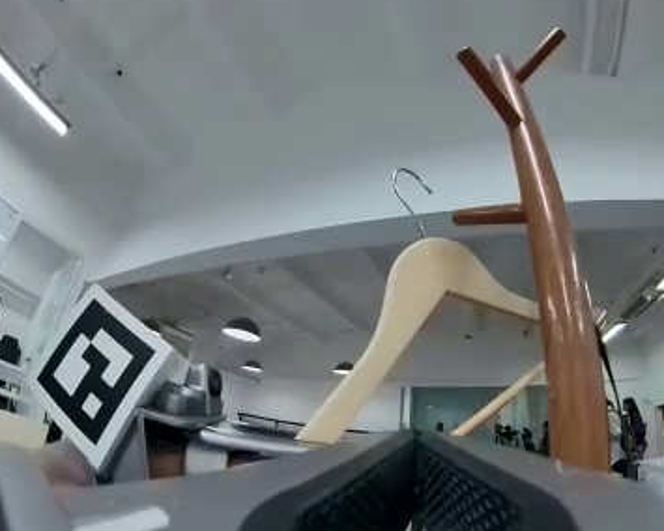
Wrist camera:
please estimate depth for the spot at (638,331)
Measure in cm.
331.5 centimeters.
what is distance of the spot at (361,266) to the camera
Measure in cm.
431.5 centimeters.
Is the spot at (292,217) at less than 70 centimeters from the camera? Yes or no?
No.
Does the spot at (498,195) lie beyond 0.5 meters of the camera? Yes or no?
Yes.
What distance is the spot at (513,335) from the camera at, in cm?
484.9 centimeters.
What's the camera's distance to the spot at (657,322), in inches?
114.0 inches.
